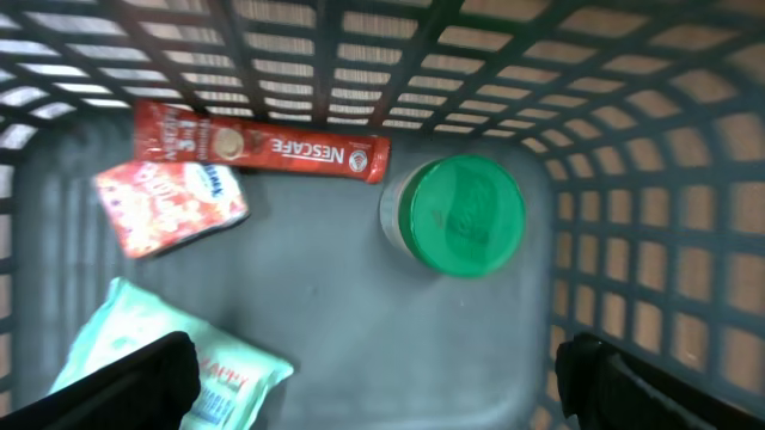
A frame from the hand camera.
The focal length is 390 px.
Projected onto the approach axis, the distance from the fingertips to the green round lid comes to 11.4 cm.
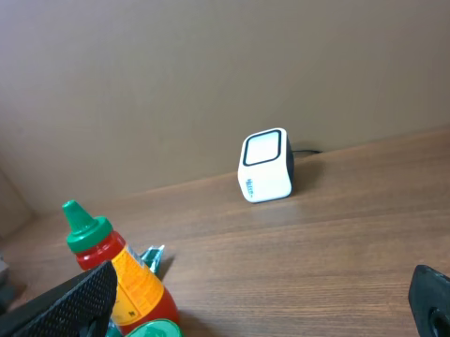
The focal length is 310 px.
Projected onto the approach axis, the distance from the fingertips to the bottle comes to 15.0 cm.
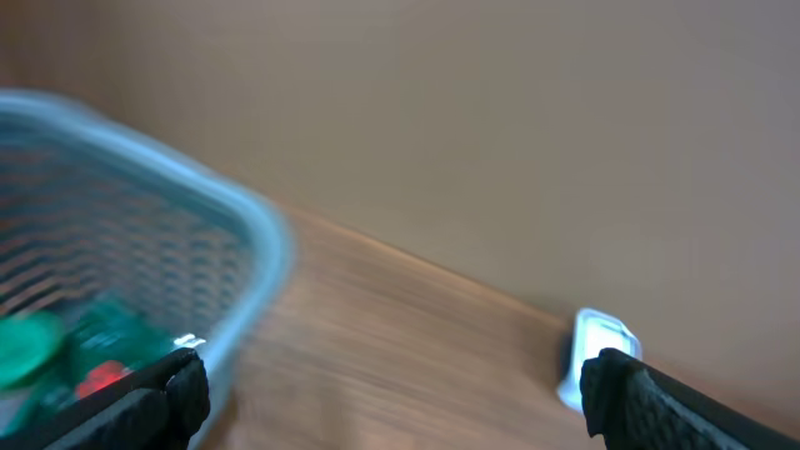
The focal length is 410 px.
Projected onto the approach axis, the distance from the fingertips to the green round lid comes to 20.6 cm.
